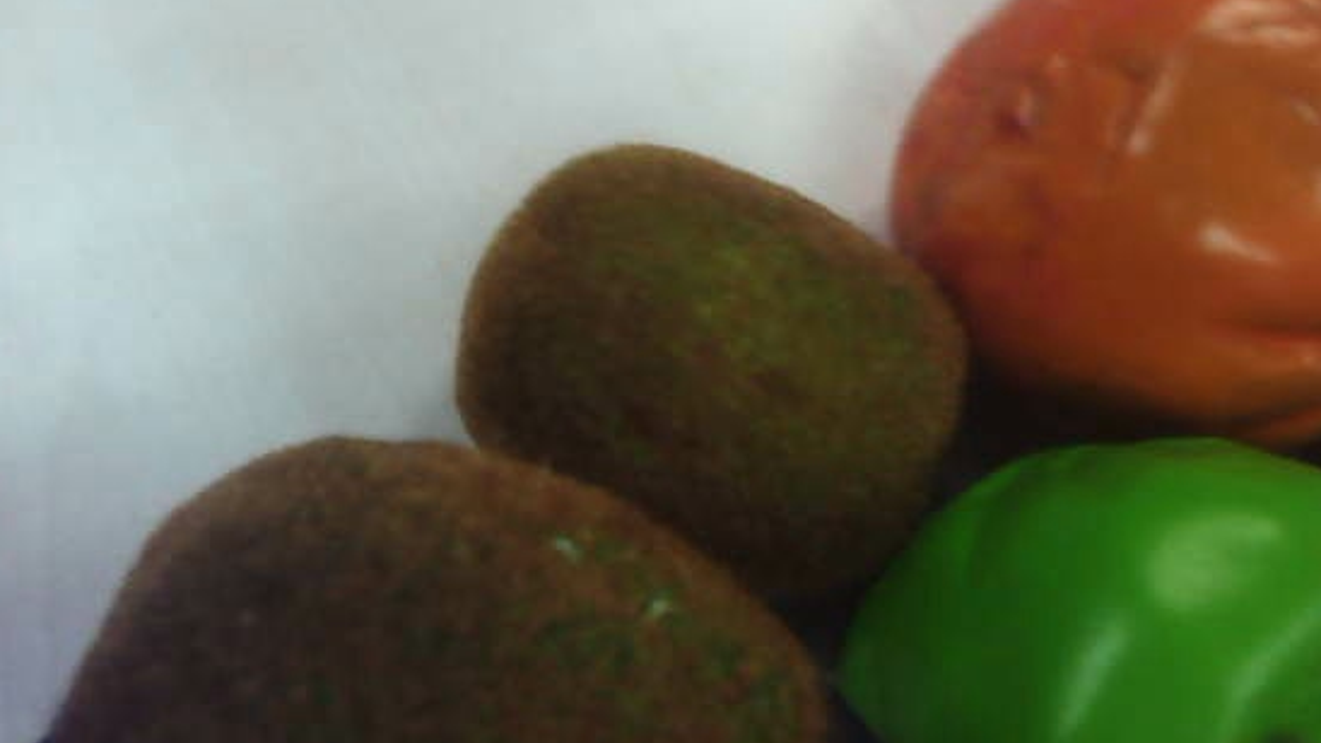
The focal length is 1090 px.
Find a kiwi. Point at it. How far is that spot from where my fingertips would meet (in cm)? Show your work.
Where the fingertips would meet: pixel (468, 703), depth ≈ 9.6 cm
Kiwi: pixel (382, 647), depth ≈ 8.0 cm
Forward = object depth - fingertip depth = 8.0 - 9.6 = -1.6 cm
Right of the fingertips ≈ -0.5 cm
Down from the fingertips ≈ -1.0 cm
Straight-line distance = √(forward² + right² + down²) = √((-1.6)² + (-0.5)² + (-1.0)²) = 2.0 cm
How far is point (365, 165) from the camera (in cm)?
19.2
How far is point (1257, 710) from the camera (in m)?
0.107
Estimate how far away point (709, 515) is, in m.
0.137
